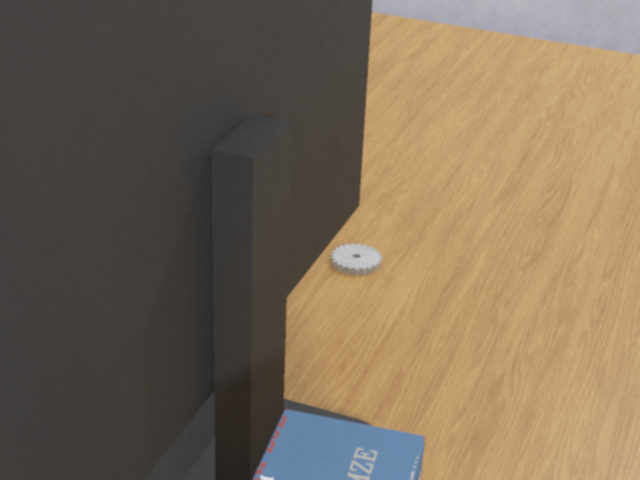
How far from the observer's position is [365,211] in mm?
1129

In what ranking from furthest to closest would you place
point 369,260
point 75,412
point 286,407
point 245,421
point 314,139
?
point 369,260 → point 286,407 → point 314,139 → point 245,421 → point 75,412

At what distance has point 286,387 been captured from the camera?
86.0cm

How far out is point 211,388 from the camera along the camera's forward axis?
666 millimetres

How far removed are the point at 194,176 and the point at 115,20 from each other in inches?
5.05

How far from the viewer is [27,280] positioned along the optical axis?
44.4 cm

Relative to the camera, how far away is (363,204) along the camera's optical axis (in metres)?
1.143

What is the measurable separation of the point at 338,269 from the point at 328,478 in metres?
0.529

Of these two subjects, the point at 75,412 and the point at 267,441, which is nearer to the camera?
the point at 75,412

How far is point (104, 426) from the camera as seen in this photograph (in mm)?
538

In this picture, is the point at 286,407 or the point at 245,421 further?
the point at 286,407

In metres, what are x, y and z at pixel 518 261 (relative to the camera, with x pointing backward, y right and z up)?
(-1.050, 0.195, -0.021)

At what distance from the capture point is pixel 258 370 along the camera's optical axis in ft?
2.170

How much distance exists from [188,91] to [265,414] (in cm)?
24.0

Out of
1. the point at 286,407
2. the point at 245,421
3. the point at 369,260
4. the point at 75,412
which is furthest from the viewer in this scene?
the point at 369,260

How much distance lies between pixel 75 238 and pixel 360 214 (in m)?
0.668

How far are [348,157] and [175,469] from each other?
27.1 cm

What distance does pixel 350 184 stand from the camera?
859 millimetres

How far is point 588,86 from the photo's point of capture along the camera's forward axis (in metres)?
1.477

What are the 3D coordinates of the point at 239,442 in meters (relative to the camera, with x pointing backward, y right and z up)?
(-0.679, -0.051, -0.129)

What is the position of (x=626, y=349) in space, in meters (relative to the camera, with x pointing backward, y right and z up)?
(-0.926, 0.265, -0.095)

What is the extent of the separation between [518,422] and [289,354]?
198 mm
